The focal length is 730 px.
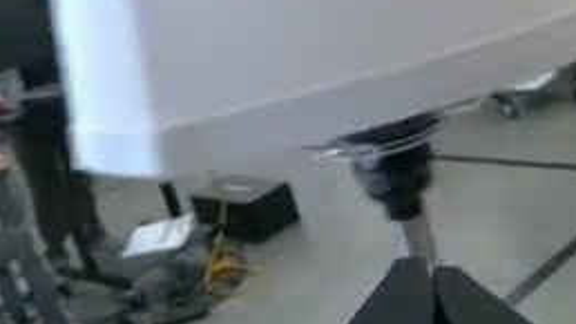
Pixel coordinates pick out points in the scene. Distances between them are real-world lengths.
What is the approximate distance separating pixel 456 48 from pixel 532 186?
3.109 m

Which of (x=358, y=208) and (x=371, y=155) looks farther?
(x=358, y=208)

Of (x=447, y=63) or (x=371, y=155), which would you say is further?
(x=371, y=155)

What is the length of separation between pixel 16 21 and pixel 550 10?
289.1 centimetres

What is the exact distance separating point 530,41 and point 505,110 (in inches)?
166.18

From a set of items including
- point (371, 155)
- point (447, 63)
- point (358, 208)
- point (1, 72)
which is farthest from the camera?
point (358, 208)

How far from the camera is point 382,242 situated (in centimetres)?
305.0

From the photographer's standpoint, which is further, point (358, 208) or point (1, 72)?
point (358, 208)

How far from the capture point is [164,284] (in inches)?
126.06

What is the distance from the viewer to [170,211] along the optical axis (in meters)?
3.594

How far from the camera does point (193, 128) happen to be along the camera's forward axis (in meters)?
0.213

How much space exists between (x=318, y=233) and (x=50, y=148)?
47.66 inches

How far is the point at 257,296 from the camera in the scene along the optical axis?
2.907 metres

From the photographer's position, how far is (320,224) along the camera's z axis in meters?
3.440

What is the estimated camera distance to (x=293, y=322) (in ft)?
8.620

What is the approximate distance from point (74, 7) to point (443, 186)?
3.292 meters

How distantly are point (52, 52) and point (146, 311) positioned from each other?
109.9 centimetres

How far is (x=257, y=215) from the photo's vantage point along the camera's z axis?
3.420 m

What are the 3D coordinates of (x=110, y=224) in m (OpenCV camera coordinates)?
(-0.917, 0.329, 3.898)

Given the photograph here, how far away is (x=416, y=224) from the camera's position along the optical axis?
334mm

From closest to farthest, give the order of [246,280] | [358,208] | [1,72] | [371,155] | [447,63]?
[447,63] < [371,155] < [1,72] < [246,280] < [358,208]

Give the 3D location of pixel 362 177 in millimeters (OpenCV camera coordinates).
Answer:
(34, 7, 325)

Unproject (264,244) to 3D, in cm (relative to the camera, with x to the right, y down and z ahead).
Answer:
(-10.1, 38.5, 339.5)
